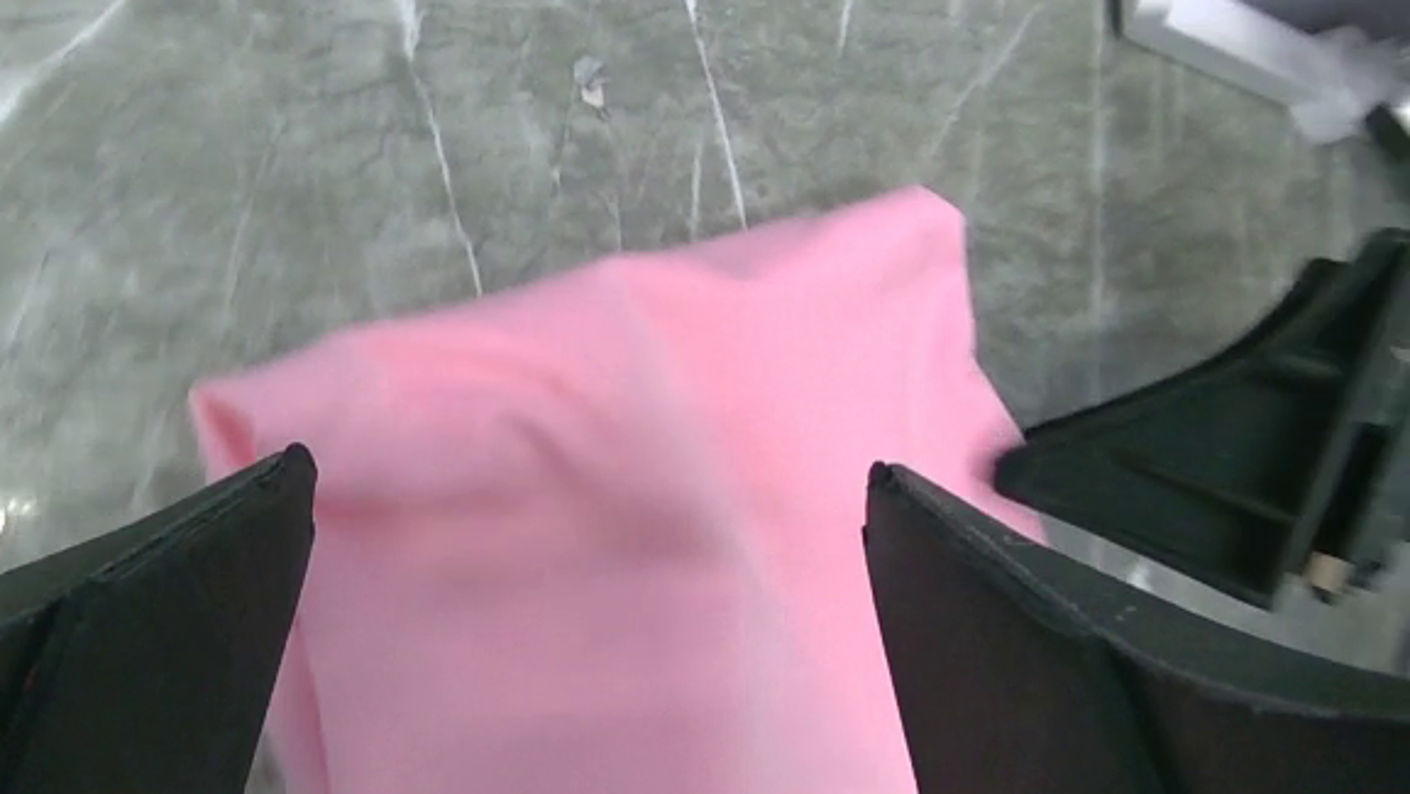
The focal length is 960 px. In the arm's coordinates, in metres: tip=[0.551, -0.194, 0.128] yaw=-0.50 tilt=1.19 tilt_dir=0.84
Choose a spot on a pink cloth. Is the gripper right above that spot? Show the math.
Pink cloth: pixel (582, 712)
Where the gripper would land: (438, 512)
Gap right in the image ~ 0.036 m
Gap up in the image ~ -0.042 m
Image right, in the arm's axes = (cos(yaw), sin(yaw)) = (cos(-0.50), sin(-0.50)) = (0.878, -0.479)
Image up, in the arm's axes = (-sin(yaw), cos(yaw)) = (0.479, 0.878)
Move = gap right * image right + gap up * image up = 0.036 * (0.878, -0.479) + (-0.042) * (0.479, 0.878) = (0.011, -0.054) m
Goal = tip + move = (0.551, -0.194) + (0.011, -0.054) = (0.562, -0.248) m
Length of the move = sqrt(0.011**2 + (-0.054)**2) = 0.055 m
Lined up (within 0.02 m)? 0.055 >= 0.02, so no
